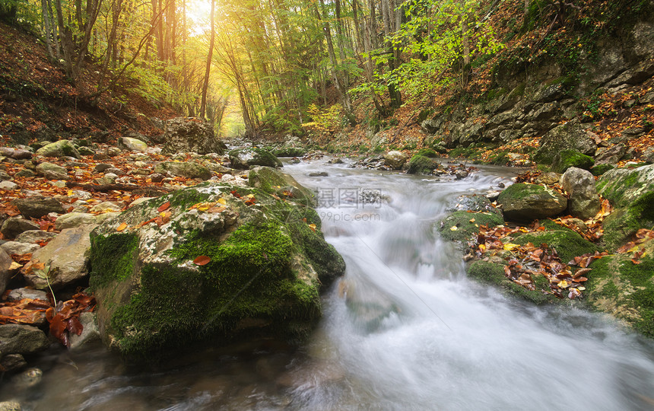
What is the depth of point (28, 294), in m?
2.178
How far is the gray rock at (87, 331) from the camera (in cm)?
214.3
